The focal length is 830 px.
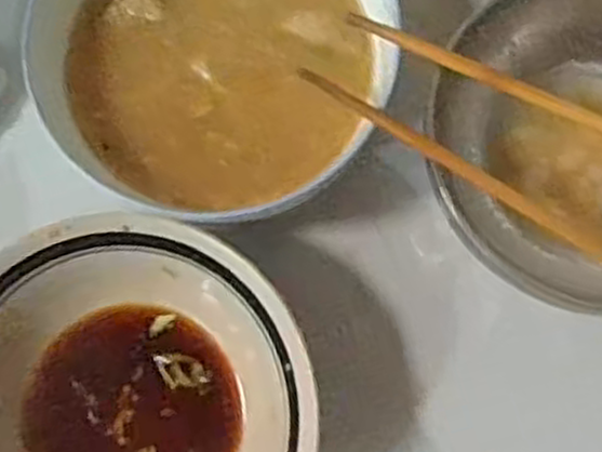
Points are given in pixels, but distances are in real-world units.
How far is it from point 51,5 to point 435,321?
0.246 metres

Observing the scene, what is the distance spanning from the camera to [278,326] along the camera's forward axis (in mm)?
362

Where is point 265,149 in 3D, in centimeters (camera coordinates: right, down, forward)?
(-1.8, -3.7, 40.2)

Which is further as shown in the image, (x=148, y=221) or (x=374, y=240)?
(x=374, y=240)

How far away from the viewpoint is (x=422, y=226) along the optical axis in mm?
420

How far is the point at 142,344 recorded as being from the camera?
0.401 meters

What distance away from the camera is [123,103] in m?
0.406

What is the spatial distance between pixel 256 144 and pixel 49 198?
120 millimetres

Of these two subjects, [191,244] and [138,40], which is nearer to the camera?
[191,244]

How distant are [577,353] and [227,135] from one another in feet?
0.656

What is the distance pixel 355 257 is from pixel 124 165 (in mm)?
124

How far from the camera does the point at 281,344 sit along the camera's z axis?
0.363 m

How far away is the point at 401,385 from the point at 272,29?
188mm

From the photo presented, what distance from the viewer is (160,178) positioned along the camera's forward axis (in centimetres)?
39.6

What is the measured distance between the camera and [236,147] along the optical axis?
403 millimetres

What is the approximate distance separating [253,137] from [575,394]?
0.199m

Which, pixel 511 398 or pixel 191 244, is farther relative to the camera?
pixel 511 398

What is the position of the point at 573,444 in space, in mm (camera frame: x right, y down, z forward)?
(130, 104, 406)

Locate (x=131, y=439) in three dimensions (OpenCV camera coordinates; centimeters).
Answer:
(-7.9, 9.9, 39.2)

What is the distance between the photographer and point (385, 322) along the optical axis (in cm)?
42.1

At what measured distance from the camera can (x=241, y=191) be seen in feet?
1.296
